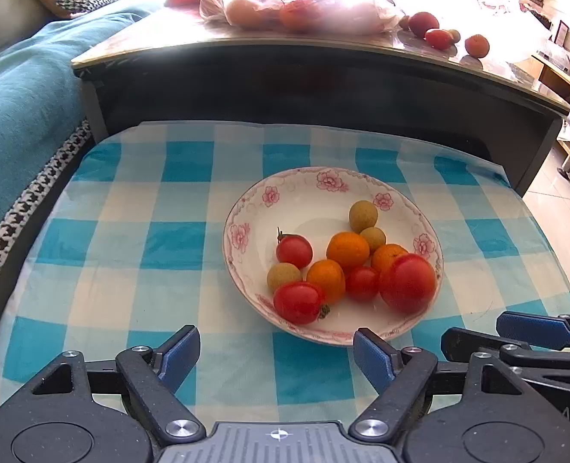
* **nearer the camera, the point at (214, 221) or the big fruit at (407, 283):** big fruit at (407, 283)
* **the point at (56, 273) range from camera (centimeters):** 23.3
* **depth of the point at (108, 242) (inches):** 10.5
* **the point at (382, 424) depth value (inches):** 2.2
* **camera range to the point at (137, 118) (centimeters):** 32.6
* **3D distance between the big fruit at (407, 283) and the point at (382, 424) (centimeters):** 16.3
